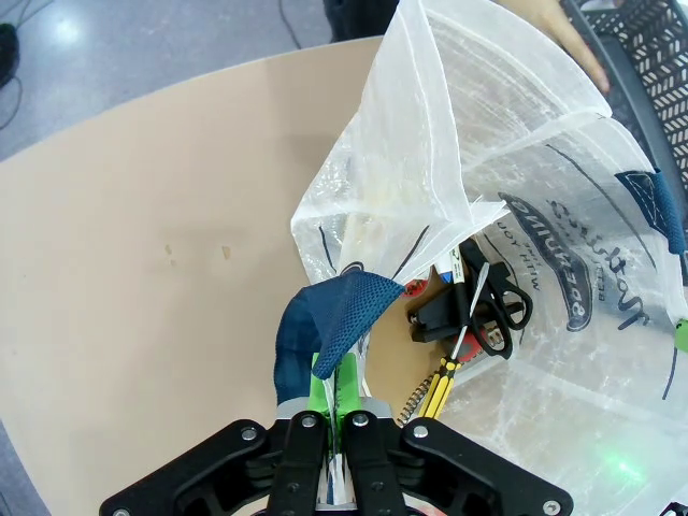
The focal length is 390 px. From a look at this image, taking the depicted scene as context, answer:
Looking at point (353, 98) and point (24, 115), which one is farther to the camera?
point (24, 115)

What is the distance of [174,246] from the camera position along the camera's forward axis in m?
0.364

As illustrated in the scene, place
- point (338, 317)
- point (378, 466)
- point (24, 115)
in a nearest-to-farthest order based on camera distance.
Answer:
point (378, 466) → point (338, 317) → point (24, 115)

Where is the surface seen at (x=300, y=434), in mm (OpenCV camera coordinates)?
(-11, 45, 96)

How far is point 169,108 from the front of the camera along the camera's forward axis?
0.361 meters

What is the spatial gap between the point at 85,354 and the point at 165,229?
16.5 cm

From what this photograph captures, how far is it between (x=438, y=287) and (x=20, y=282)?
1.521 ft

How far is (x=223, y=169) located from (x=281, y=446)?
12.81 inches

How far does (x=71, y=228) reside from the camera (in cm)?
34.7

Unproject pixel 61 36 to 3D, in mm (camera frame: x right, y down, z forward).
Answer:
(-1202, -970, 1145)

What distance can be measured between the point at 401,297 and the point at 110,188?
1.064 feet

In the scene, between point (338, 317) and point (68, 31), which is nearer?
point (338, 317)

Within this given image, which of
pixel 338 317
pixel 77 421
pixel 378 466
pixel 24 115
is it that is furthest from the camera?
pixel 24 115

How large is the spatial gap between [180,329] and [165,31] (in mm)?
1375

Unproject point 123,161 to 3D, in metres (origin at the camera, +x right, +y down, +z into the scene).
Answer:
(-0.230, -0.106, 0.355)

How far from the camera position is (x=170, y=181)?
0.362 metres

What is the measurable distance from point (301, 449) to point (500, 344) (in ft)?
1.091

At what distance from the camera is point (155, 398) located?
0.360m

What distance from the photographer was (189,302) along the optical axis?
0.366m

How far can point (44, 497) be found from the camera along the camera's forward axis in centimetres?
33.3

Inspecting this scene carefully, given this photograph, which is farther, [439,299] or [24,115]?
[24,115]

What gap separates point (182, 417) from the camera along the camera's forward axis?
0.364 metres

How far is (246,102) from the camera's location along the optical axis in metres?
0.372
